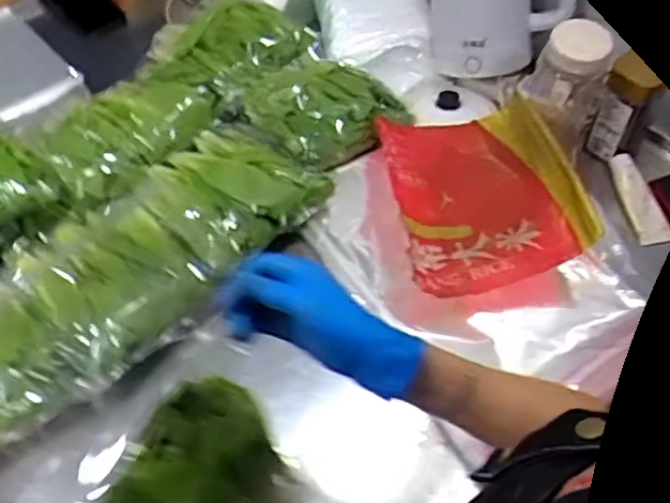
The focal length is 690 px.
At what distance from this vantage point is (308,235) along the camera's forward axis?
87.7 cm

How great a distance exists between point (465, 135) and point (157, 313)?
1.571 ft

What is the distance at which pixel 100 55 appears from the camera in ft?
4.074

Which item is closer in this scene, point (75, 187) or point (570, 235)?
point (570, 235)

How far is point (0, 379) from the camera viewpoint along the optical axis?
687mm

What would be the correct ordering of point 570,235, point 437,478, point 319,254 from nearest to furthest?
point 437,478, point 570,235, point 319,254

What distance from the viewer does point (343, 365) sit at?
1.743 ft

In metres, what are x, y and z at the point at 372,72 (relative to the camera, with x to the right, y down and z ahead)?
(0.055, -0.260, 1.005)

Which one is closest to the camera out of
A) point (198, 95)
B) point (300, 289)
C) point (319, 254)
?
point (300, 289)

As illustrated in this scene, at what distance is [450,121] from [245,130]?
28.8 cm

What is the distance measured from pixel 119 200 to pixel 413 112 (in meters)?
0.417

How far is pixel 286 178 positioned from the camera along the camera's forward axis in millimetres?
867

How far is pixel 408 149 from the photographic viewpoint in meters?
0.908

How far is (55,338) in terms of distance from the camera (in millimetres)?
730

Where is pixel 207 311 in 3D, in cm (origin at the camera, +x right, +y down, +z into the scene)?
(-14.8, 7.0, 80.1)

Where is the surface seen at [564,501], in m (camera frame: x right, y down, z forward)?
(0.108, 0.118, 0.327)

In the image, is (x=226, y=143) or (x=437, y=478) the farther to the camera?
(x=226, y=143)

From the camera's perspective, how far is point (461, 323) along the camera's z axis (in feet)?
2.657

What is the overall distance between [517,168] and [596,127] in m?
0.136

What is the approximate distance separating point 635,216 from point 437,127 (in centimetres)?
28.5

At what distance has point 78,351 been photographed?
0.720 m

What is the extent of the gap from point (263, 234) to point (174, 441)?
0.365 meters

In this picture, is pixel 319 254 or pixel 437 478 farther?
pixel 319 254
